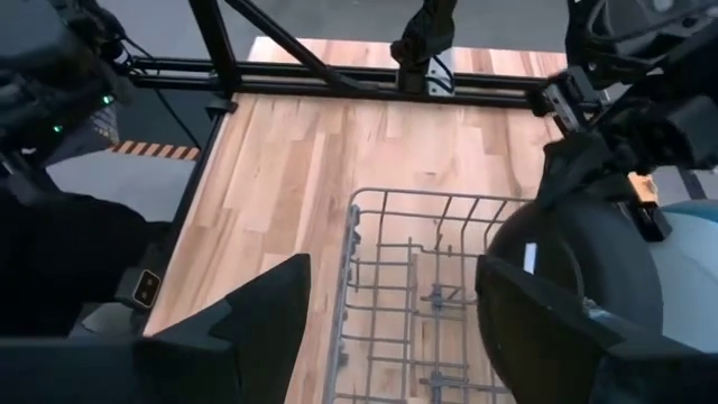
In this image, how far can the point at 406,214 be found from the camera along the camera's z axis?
0.58 m

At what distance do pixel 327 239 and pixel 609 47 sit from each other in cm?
41.7

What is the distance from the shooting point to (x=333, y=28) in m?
2.12

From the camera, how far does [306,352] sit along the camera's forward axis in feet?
1.56

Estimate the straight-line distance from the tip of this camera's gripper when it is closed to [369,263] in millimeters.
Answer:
436

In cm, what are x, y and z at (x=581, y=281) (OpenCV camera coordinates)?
(16.8, 5.9, 27.5)

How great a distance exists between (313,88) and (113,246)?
0.44 m

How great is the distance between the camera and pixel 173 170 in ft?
5.07

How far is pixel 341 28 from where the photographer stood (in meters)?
2.12

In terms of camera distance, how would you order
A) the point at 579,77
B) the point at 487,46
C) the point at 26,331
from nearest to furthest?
the point at 579,77, the point at 26,331, the point at 487,46

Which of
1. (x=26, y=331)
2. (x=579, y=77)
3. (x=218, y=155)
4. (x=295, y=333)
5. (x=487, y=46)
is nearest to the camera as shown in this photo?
(x=295, y=333)

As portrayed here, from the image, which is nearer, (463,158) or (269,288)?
(269,288)

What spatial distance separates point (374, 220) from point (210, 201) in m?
0.27

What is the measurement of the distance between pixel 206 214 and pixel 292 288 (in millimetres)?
554

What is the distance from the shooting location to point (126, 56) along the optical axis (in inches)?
27.69

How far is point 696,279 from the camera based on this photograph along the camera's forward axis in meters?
0.33

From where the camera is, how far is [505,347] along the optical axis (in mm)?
89

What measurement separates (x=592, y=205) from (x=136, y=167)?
5.654 feet

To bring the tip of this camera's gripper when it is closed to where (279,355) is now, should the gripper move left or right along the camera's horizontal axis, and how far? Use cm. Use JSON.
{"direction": "left", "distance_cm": 2.8}

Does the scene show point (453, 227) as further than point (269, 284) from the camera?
Yes

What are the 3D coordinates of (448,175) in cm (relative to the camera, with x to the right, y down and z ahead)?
(15.0, -4.9, 62.6)

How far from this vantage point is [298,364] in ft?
1.54

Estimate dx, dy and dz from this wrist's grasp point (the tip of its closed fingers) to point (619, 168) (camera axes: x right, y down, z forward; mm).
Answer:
(220, -50, 212)

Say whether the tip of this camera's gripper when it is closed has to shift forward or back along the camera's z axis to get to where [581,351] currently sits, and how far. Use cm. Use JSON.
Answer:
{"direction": "back", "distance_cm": 4.6}

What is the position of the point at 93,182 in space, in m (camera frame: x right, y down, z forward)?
(-1.130, -0.091, 1.523)

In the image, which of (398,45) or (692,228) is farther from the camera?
(398,45)

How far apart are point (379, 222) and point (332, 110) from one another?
0.26 m
